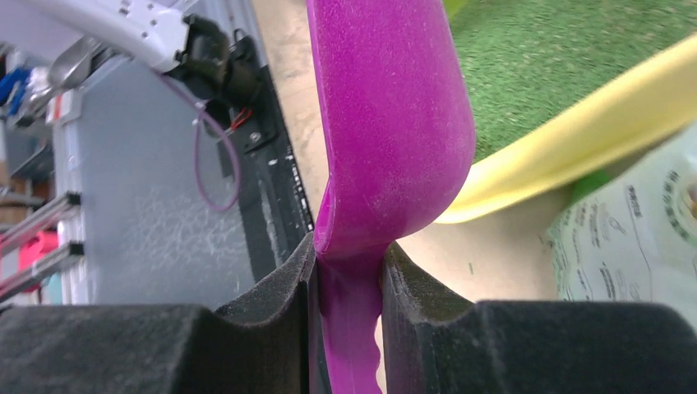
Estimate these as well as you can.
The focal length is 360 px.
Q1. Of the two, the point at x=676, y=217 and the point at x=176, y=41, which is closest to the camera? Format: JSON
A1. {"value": "point at x=676, y=217"}

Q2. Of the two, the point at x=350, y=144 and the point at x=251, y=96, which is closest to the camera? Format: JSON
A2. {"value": "point at x=350, y=144"}

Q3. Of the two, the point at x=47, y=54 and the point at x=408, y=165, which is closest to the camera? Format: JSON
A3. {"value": "point at x=408, y=165"}

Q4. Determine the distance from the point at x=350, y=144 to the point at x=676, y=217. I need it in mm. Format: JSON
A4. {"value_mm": 196}

